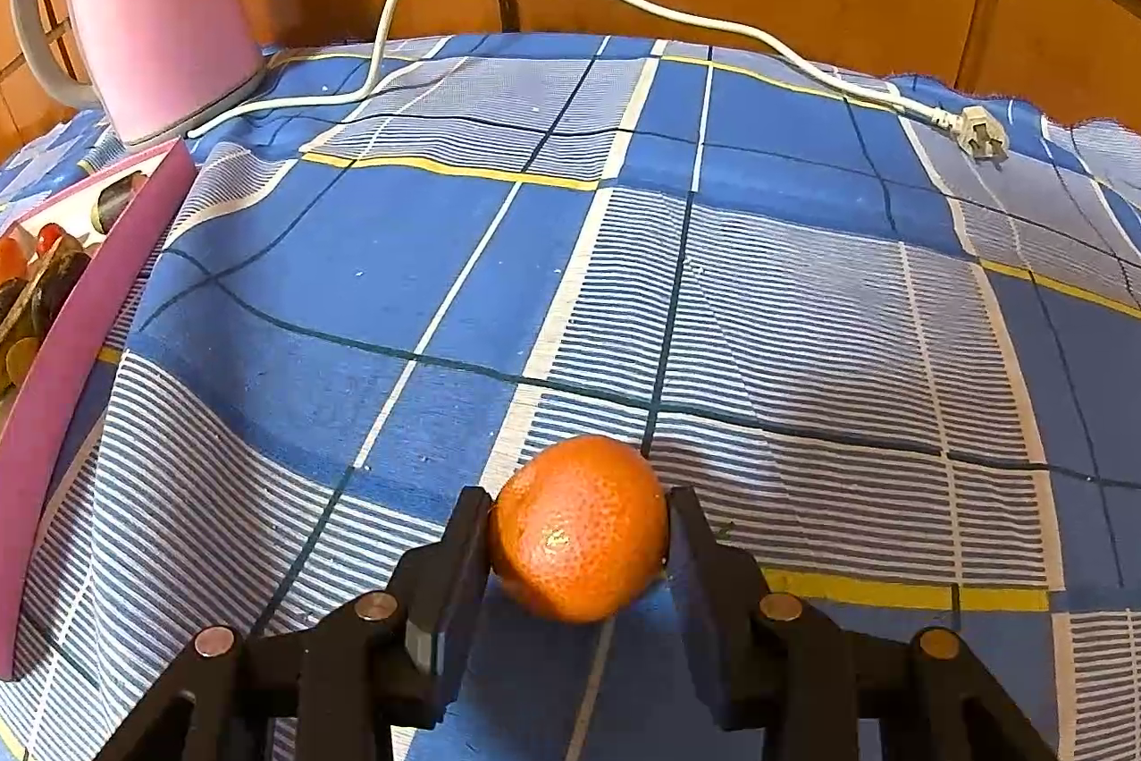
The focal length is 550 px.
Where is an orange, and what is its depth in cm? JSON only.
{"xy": [580, 520], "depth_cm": 10.1}
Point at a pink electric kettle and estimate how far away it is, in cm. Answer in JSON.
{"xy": [173, 55], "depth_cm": 27.7}
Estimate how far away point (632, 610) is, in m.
0.118
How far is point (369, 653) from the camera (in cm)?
6.7
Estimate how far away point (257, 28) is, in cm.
43.2
